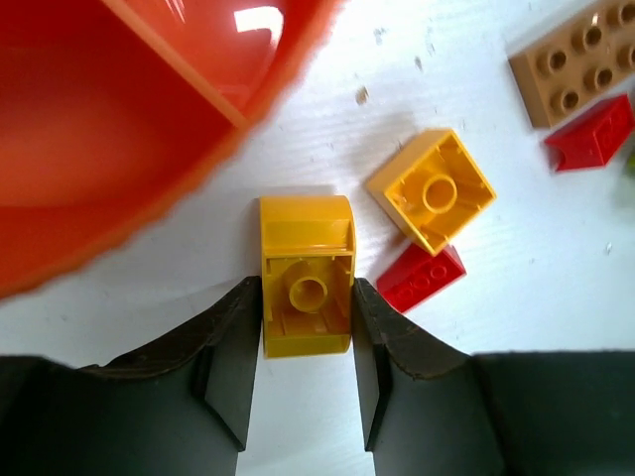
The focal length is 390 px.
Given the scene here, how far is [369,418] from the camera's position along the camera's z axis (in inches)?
3.76

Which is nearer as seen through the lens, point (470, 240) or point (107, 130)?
point (107, 130)

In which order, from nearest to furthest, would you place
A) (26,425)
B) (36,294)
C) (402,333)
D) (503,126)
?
(26,425)
(402,333)
(36,294)
(503,126)

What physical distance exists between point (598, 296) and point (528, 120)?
0.101 m

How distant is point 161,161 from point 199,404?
3.40 inches

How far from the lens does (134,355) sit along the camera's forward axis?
7.7cm

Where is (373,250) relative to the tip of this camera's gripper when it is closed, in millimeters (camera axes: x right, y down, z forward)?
(28, -13, 9)

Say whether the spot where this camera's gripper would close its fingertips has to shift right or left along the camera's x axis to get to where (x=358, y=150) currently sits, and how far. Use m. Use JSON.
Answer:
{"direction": "right", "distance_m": 0.020}

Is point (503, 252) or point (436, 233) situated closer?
point (436, 233)

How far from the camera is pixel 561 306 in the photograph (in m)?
0.190

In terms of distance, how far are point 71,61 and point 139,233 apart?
2.22 inches

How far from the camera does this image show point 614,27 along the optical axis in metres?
0.145

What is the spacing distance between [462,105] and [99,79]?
0.128 m

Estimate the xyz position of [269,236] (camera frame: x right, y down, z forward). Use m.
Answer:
(-0.017, -0.002, 0.128)

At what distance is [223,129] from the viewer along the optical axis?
13.2 cm

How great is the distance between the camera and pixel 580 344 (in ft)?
0.656

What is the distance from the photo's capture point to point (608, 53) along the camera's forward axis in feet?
0.485

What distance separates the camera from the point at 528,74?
14.6 cm

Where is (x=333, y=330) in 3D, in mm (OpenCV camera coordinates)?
(5, 31, 136)

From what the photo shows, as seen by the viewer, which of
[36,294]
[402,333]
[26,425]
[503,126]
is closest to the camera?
[26,425]

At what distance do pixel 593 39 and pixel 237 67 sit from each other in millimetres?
132

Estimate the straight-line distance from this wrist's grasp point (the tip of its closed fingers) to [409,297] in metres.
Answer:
0.043

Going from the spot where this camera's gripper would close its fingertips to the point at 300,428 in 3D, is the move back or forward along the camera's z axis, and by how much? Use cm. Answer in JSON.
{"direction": "forward", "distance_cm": 2.6}

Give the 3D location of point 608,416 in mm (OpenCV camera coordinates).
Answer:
(23, 14, 30)

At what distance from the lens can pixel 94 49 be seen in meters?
0.116

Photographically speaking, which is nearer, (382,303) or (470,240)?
(382,303)

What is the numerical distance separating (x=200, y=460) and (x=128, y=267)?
8.4 cm
